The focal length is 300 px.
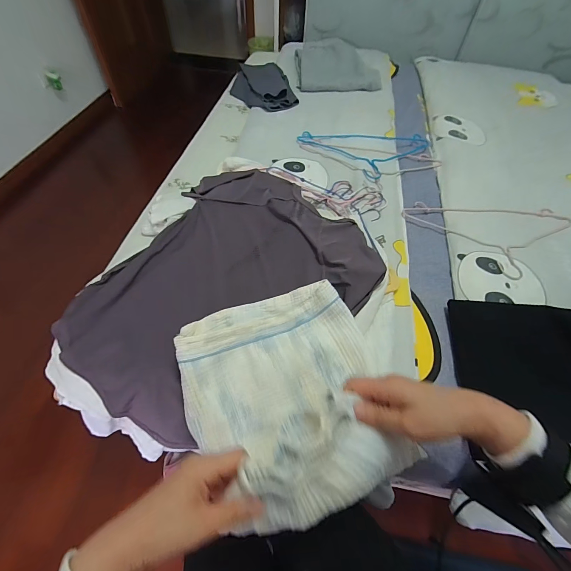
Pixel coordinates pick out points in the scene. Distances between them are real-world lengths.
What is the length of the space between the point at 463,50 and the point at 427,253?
1574mm

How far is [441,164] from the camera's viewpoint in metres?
0.81

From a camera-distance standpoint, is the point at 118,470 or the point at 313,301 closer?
the point at 313,301

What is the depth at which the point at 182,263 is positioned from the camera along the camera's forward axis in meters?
0.59

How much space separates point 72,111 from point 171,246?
6.577 ft

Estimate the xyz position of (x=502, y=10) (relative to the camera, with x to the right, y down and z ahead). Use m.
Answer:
(1.005, -1.273, 1.386)

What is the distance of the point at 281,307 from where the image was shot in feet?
1.63

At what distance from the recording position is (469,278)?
58.5 centimetres

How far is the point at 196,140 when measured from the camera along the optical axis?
2.998 ft

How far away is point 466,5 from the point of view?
4.575 ft

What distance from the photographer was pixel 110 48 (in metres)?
1.86

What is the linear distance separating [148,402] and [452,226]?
700mm

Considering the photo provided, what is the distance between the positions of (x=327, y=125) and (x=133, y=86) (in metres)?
1.94

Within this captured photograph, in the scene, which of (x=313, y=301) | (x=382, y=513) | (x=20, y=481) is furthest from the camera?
(x=20, y=481)

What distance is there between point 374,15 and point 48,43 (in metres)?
1.78

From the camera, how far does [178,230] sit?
2.043 feet

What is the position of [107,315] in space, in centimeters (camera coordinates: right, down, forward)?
(-32.3, 5.5, 54.3)

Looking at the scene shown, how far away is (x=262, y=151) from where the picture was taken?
81.0 cm

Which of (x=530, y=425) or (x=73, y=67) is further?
(x=73, y=67)

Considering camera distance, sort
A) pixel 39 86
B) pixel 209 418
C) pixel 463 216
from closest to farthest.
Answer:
pixel 209 418
pixel 463 216
pixel 39 86

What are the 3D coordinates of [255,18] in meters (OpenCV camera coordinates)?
(-0.209, -1.869, 2.091)

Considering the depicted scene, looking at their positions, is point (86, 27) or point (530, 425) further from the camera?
point (86, 27)

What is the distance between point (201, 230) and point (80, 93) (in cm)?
206.1
